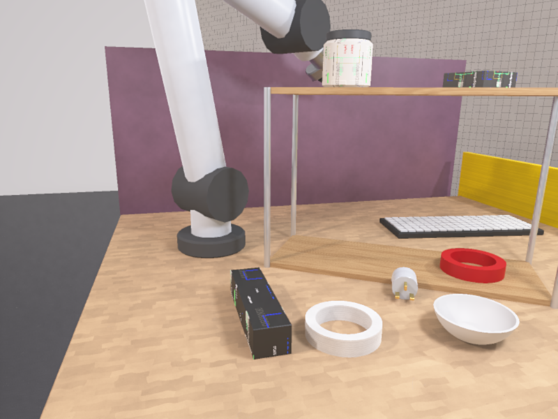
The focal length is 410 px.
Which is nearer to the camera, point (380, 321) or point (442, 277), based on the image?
point (380, 321)

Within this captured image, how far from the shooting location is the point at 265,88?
695mm

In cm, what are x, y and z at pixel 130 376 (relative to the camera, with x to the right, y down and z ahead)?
(-17.1, 19.1, 47.2)

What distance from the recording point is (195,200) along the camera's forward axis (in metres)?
0.805

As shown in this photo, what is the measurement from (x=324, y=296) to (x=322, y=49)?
616mm

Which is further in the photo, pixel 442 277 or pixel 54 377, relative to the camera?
pixel 54 377

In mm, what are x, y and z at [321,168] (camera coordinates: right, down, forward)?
(137, -130, 1314)

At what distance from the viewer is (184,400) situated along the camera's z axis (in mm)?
435

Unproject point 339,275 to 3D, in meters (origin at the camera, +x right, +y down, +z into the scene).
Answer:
(0.108, 0.118, 0.741)

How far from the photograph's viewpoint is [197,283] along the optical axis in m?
0.711

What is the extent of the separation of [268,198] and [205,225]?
0.165 meters

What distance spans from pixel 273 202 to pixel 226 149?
0.729ft

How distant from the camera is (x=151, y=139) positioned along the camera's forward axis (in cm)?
116.1

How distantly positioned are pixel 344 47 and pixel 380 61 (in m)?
0.641

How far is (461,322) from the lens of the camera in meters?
0.586

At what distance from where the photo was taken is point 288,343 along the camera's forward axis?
1.673 feet

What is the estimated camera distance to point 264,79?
3.935ft

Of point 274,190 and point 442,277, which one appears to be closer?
point 442,277

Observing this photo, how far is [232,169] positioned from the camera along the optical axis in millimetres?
812

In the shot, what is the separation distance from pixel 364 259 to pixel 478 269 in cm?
20.0

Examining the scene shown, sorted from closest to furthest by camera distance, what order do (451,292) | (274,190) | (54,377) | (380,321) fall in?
(380,321) < (451,292) < (274,190) < (54,377)

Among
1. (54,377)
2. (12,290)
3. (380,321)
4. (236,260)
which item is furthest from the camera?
(12,290)

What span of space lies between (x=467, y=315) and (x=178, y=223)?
0.710 metres
